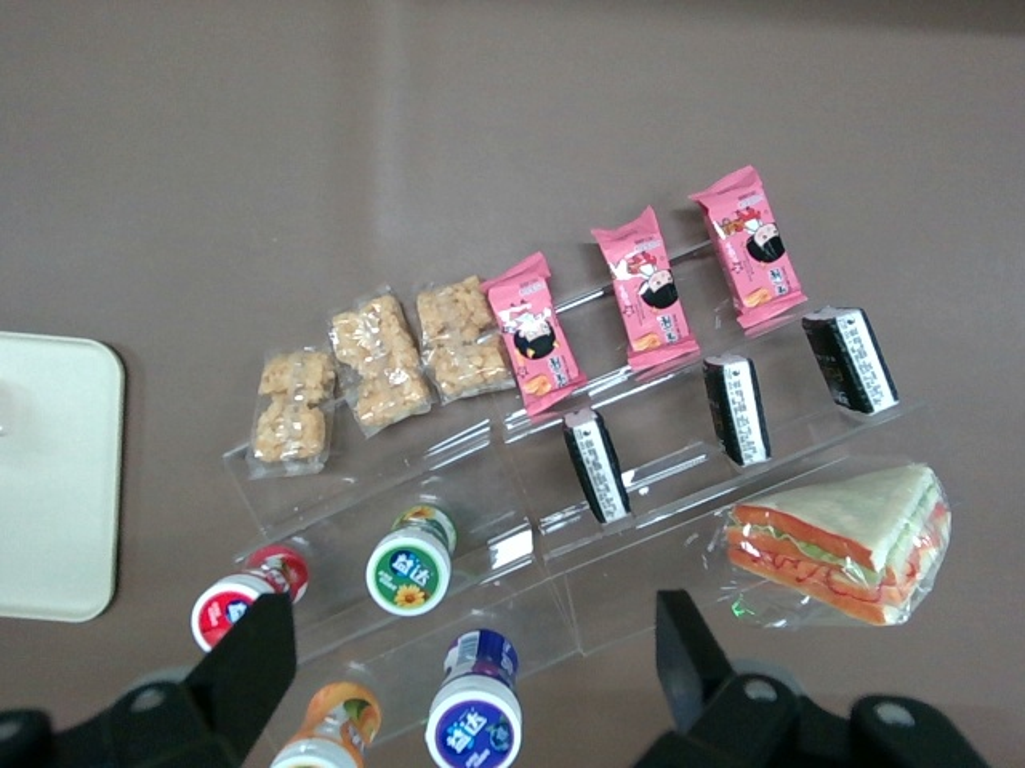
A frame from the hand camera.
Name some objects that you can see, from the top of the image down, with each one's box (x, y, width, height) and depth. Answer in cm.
1. pink snack packet: [690, 166, 117, 164], 49.4 cm
2. pink snack packet: [591, 206, 109, 165], 49.8 cm
3. clear plastic tray: [226, 245, 706, 494], 58.1 cm
4. pink snack packet: [480, 253, 106, 163], 50.3 cm
5. wrapped beige cracker: [416, 275, 98, 128], 52.3 cm
6. wrapped beige cracker: [328, 290, 104, 147], 52.5 cm
7. white plastic board: [0, 331, 123, 291], 57.3 cm
8. wrapped beige cracker: [247, 347, 89, 130], 52.0 cm
9. wrapped sandwich: [726, 464, 224, 162], 32.0 cm

